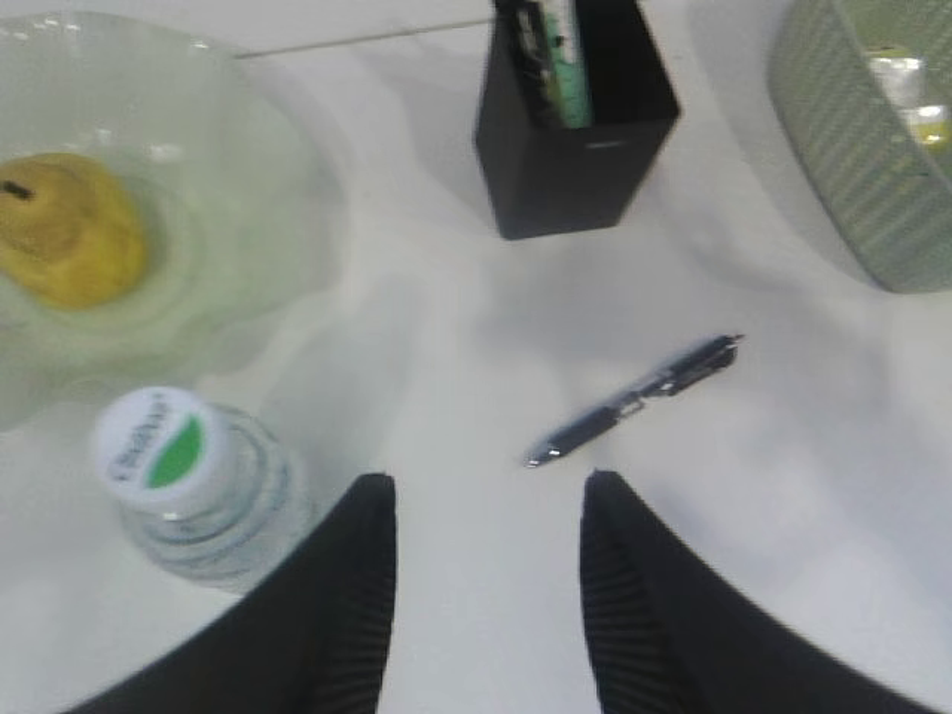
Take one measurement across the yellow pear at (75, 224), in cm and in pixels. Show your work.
Real size ≈ 7.1 cm
Endpoints: (75, 155), (75, 308)
Size in the image = 308 - 155 = 153 px
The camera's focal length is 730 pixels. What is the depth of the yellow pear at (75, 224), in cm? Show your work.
Distance from the camera = focal length · real size / size in the image = 730 · 7.1 / 153 = 33.9 cm
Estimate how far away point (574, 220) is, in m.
0.418
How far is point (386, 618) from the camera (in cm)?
10.9
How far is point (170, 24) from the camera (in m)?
0.447
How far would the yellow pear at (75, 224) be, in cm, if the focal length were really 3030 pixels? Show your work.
Distance from the camera = focal length · real size / size in the image = 3030 · 7.1 / 153 = 140.6 cm
